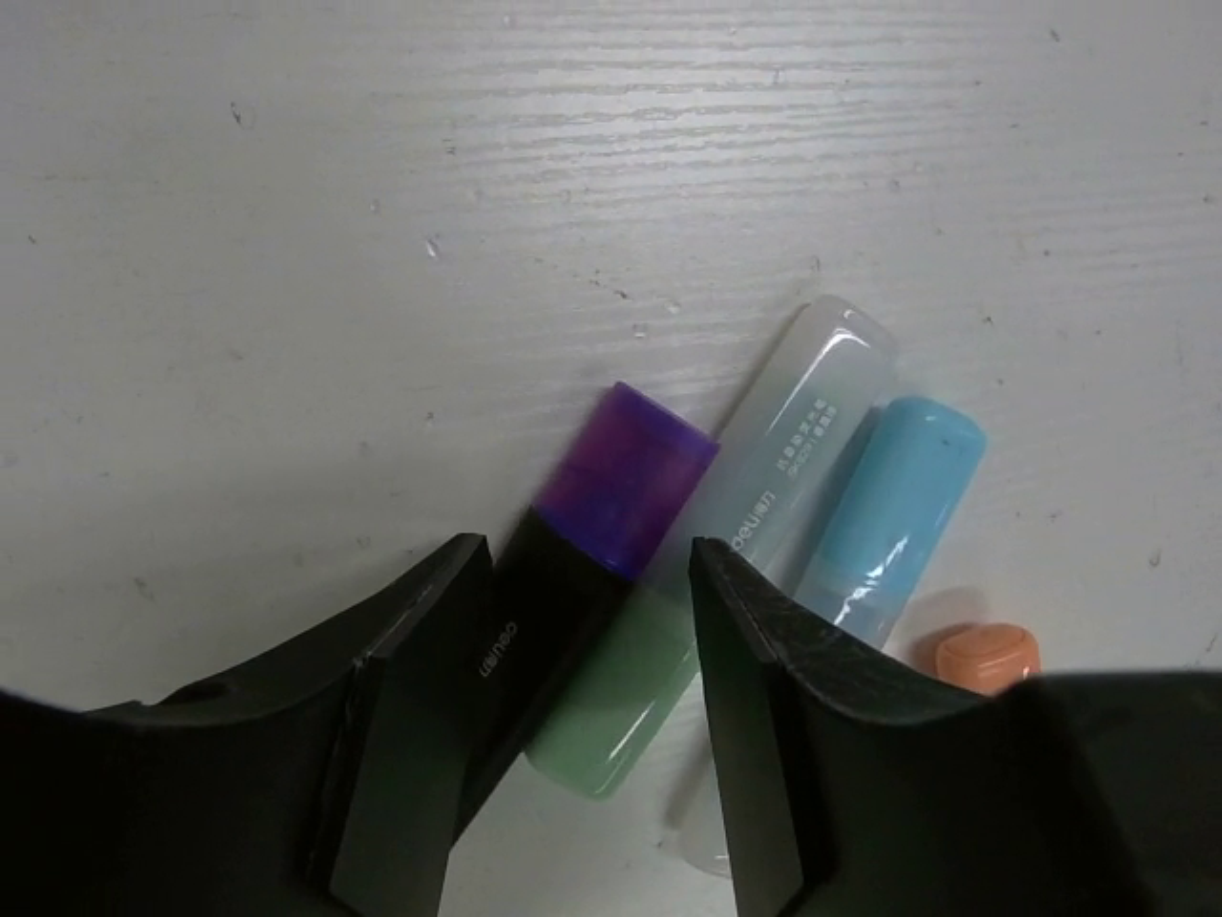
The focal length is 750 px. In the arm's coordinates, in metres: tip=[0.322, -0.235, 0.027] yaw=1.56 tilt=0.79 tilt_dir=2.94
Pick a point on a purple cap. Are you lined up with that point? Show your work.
Purple cap: pixel (638, 459)
Where the gripper would land if lowered straight down: (587, 550)
Gap right in the image ~ 0.011 m
Gap up in the image ~ 0.018 m
Image right, in the arm's axes = (cos(yaw), sin(yaw)) = (cos(1.56), sin(1.56)) = (0.011, 1.000)
Image up, in the arm's axes = (-sin(yaw), cos(yaw)) = (-1.000, 0.011)
Move = gap right * image right + gap up * image up = 0.011 * (0.011, 1.000) + 0.018 * (-1.000, 0.011) = (-0.018, 0.011) m
Goal = tip + move = (0.322, -0.235) + (-0.018, 0.011) = (0.304, -0.224) m
Distance to move = sqrt((-0.018)**2 + 0.011**2) = 0.021 m
Lined up (within 0.02 m)? 0.021 >= 0.02, so no
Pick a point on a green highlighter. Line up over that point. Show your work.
Green highlighter: pixel (757, 501)
Where the gripper would land if lowered straight down: (587, 550)
Gap right in the image ~ 0.040 m
Gap up in the image ~ 0.007 m
Image right, in the arm's axes = (cos(yaw), sin(yaw)) = (cos(1.56), sin(1.56)) = (0.011, 1.000)
Image up, in the arm's axes = (-sin(yaw), cos(yaw)) = (-1.000, 0.011)
Move = gap right * image right + gap up * image up = 0.040 * (0.011, 1.000) + 0.007 * (-1.000, 0.011) = (-0.007, 0.040) m
Goal = tip + move = (0.322, -0.235) + (-0.007, 0.040) = (0.315, -0.195) m
Distance to move = sqrt((-0.007)**2 + 0.040**2) = 0.041 m
Lined up to begin with (within 0.02 m)? 0.041 >= 0.02, so no
